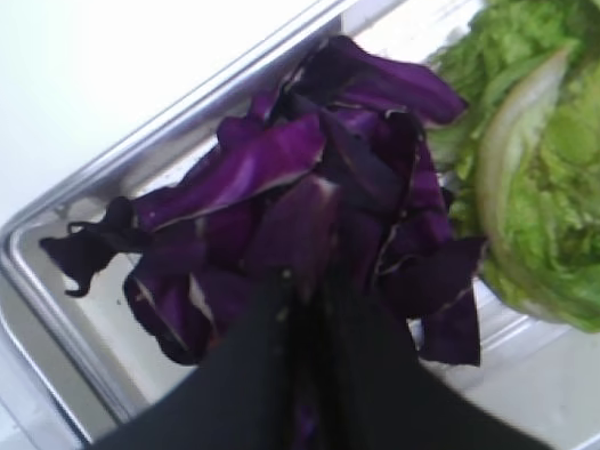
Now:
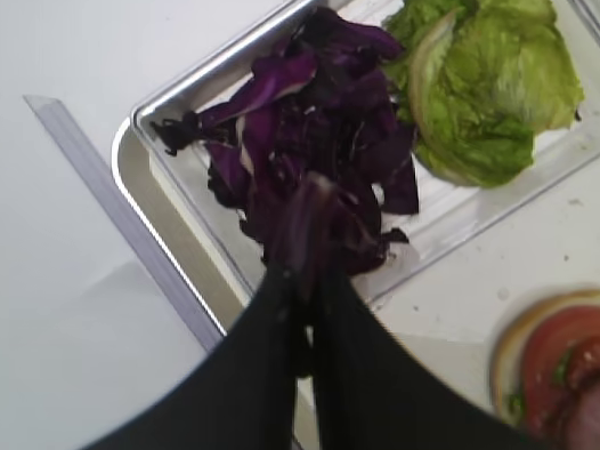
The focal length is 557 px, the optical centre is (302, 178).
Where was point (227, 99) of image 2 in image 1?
[178, 180]
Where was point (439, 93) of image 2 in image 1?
[528, 186]
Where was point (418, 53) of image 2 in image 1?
[498, 122]
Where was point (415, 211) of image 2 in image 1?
[474, 362]
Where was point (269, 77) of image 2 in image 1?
[246, 155]
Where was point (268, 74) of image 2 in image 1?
[244, 150]
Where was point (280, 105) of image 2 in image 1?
[262, 199]
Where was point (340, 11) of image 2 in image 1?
[361, 37]
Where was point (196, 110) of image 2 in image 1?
[130, 194]
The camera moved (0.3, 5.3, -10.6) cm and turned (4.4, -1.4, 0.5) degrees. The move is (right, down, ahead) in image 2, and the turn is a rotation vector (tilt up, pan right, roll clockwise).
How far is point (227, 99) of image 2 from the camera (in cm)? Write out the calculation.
Match in image 1: (178, 180)
Lens distortion: small
With the camera's turn undone = (178, 180) rotated by (-4.4, 1.4, -0.5) degrees = (192, 224)
Parallax in y = 224 - 99 = 125 px
Pixels from centre = 224 - 178 = 46 px
Depth = (focal length * move down - pixels from centre * move ahead) / parallax = (557 * 5.3 - 46 * (-10.6)) / 125 = (2952.1 - (-487.6)) / 125 = 3439.7 / 125 = 27.5 cm
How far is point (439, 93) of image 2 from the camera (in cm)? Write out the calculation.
Match in image 1: (528, 186)
Lens distortion: small
With the camera's turn undone = (528, 186) rotated by (-4.4, 1.4, -0.5) degrees = (545, 227)
Parallax in y = 227 - 93 = 134 px
Pixels from centre = 227 - 178 = 49 px
Depth = (focal length * move down - pixels from centre * move ahead) / parallax = (557 * 5.3 - 49 * (-10.6)) / 134 = (2952.1 - (-519.4)) / 134 = 3471.5 / 134 = 25.9 cm
